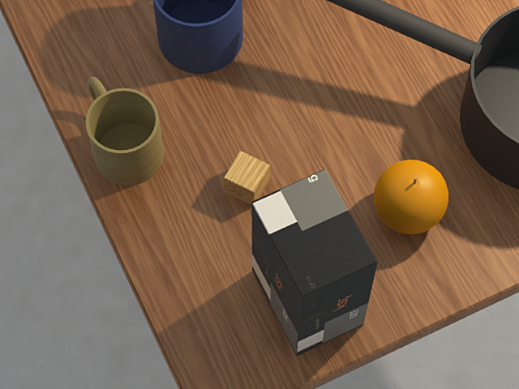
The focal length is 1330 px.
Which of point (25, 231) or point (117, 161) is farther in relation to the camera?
point (25, 231)

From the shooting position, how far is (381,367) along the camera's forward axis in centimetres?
215.3

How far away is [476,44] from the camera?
1298 mm

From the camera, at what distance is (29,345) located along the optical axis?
7.111 feet

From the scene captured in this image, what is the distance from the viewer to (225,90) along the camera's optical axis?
1385 millimetres

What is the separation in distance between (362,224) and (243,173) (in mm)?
130

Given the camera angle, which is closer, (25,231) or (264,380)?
(264,380)

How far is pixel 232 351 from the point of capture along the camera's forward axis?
1271 mm

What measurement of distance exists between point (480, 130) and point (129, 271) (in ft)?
1.210

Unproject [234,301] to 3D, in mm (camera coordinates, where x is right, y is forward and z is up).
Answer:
(-24, 1292, -103)

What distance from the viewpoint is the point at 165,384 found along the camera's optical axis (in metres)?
2.141

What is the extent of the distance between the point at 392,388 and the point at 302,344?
928mm

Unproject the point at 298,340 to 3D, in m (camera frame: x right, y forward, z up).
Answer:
(0.036, 1.224, -0.134)

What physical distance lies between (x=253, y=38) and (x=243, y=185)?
0.622 ft

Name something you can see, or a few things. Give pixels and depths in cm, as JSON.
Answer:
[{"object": "box", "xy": [311, 262], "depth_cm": 112.7}]

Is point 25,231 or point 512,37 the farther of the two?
point 25,231

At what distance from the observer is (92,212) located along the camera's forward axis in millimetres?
2263

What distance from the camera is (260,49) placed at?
140.5 cm
